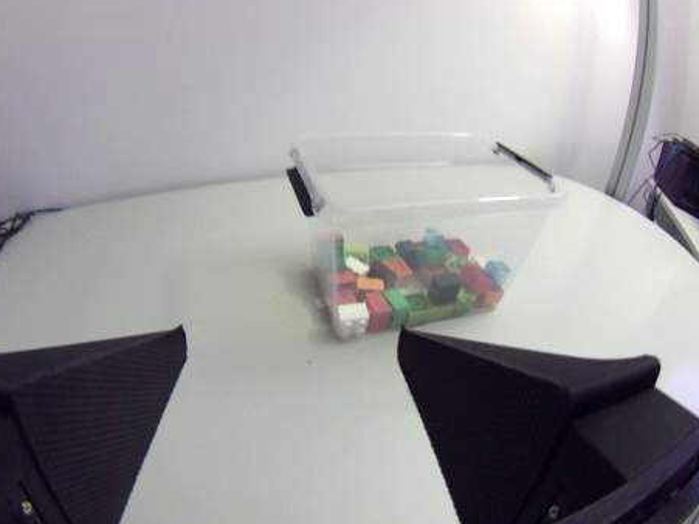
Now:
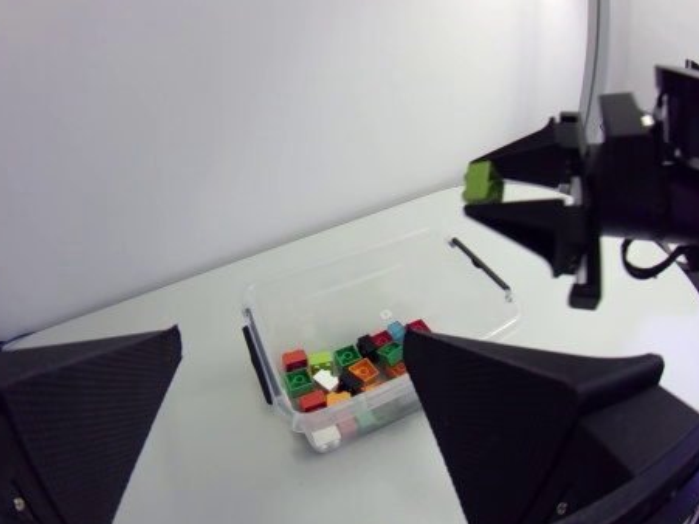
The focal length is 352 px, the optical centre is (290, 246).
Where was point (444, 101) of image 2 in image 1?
[499, 77]
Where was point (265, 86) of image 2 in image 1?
[339, 19]
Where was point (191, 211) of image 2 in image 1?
[251, 118]
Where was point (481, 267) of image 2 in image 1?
[523, 161]
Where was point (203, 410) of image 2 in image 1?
[222, 281]
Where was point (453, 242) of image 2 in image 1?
[496, 146]
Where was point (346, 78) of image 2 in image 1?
[411, 30]
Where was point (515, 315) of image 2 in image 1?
[559, 195]
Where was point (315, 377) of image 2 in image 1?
[348, 261]
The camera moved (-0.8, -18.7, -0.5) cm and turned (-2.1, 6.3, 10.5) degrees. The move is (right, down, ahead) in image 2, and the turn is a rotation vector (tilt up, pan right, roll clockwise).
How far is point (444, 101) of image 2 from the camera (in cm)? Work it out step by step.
Match in image 1: (499, 77)
Lens distortion: too large to triangulate
Estimated depth ~ 73.3 cm
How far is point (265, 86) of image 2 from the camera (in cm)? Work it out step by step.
Match in image 1: (339, 19)
Lens distortion: too large to triangulate
Estimated depth ~ 56.4 cm
